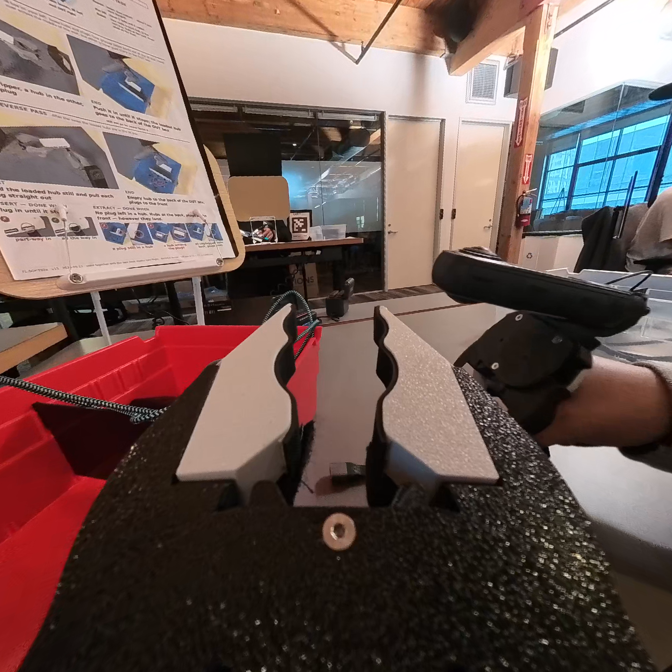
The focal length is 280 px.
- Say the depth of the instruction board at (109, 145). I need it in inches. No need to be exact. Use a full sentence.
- The camera is separated from the instruction board at (109, 145) by 15in.
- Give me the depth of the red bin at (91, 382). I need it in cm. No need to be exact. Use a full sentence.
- The red bin at (91, 382) has a depth from the camera of 27cm.
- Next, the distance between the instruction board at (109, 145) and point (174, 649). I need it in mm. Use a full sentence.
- From the instruction board at (109, 145) to point (174, 649) it is 551mm.
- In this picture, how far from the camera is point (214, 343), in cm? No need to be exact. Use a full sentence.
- From the lens, point (214, 343) is about 34cm away.
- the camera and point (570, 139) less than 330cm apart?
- no
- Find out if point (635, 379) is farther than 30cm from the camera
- no
